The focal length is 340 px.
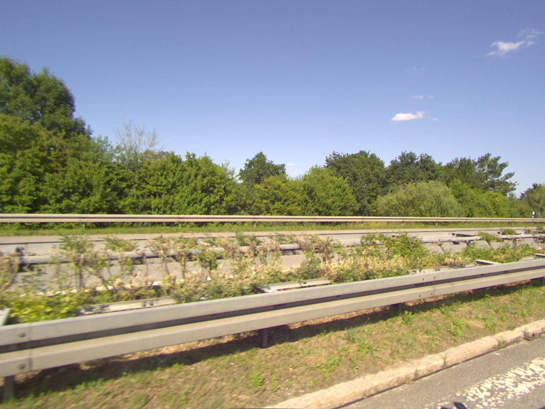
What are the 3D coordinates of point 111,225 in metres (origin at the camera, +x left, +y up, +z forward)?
(6.97, -0.87, 14.38)

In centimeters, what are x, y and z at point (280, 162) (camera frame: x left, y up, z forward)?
(-119, 651, 5433)

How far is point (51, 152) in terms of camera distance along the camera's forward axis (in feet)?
51.1

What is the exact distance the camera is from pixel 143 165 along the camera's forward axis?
1919cm

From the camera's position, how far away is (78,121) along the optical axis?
27.6m

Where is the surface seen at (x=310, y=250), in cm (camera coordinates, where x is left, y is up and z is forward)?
(-45, -53, 404)

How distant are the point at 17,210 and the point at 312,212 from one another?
53.6 ft

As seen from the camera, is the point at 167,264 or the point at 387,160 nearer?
the point at 167,264

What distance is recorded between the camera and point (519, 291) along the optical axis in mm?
5490

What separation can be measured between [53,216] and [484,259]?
560 inches

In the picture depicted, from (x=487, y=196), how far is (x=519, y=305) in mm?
41702

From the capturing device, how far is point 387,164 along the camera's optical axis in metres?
53.9

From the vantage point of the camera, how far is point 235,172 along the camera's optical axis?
23.3m

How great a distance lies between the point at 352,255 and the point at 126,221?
14761 millimetres

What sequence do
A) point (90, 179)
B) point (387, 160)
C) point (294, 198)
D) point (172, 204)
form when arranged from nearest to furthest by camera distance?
point (90, 179) < point (172, 204) < point (294, 198) < point (387, 160)

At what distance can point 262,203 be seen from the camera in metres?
22.4

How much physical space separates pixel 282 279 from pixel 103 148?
17.1 metres

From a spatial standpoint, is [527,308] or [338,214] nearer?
[527,308]

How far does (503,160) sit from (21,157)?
69074mm

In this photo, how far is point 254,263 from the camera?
12.7ft

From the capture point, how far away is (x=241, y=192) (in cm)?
2054

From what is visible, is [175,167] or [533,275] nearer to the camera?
[533,275]

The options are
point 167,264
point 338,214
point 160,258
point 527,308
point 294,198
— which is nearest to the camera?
point 167,264
